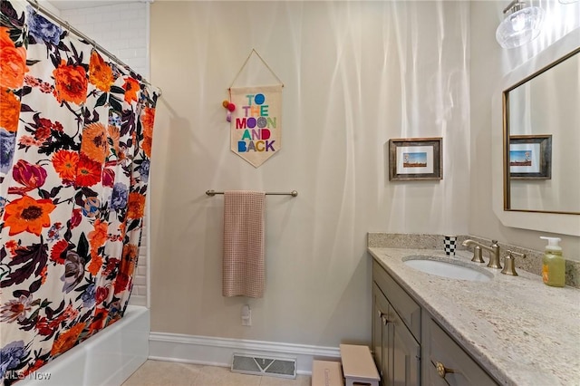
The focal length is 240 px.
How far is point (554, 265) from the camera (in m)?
0.944
